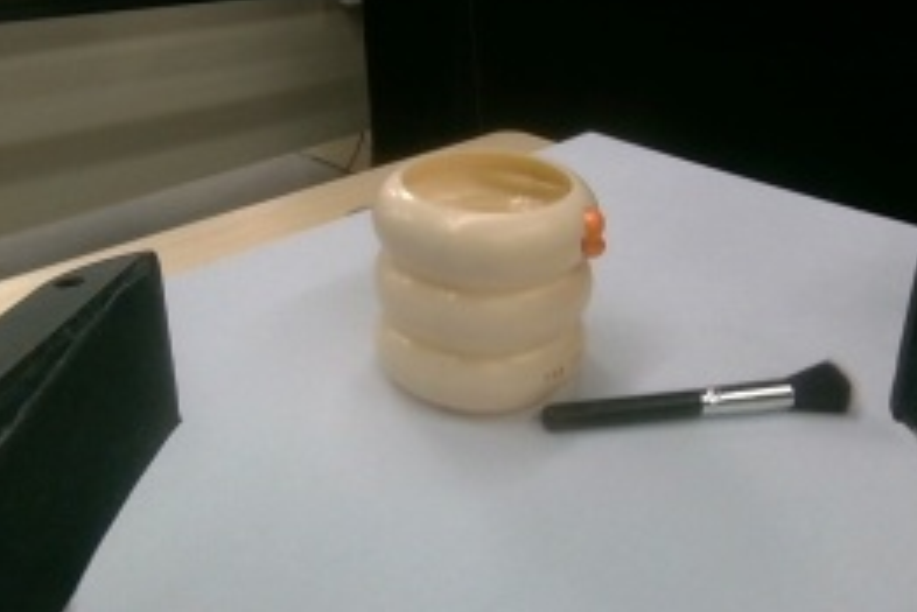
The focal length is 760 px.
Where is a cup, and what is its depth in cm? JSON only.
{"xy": [477, 281], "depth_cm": 31.5}
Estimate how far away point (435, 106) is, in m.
1.618
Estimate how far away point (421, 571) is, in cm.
26.8
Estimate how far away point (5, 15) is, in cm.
99.1
